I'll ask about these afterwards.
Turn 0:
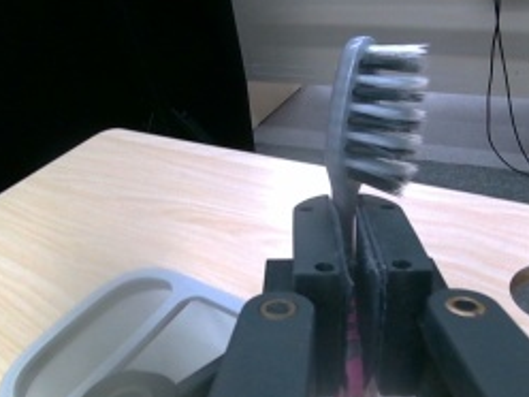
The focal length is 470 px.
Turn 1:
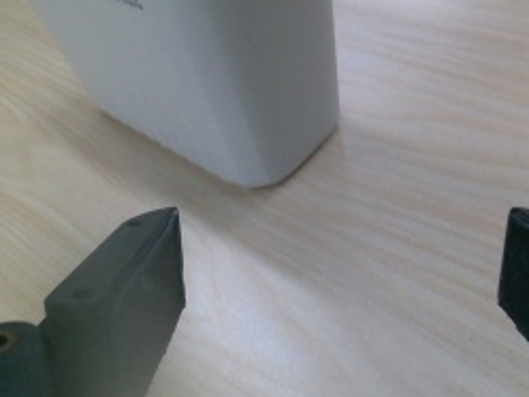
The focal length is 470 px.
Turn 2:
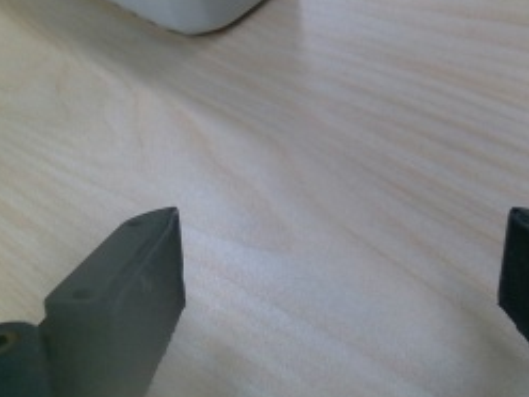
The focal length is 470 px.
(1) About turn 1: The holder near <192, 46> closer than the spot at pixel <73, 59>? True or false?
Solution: True
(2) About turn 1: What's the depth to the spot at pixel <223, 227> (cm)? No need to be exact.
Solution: 21
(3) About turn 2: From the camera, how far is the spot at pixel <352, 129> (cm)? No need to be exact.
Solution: 15
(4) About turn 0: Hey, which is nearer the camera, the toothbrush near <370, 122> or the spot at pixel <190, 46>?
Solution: toothbrush near <370, 122>
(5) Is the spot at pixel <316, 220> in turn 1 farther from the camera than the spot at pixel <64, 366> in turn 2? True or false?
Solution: True
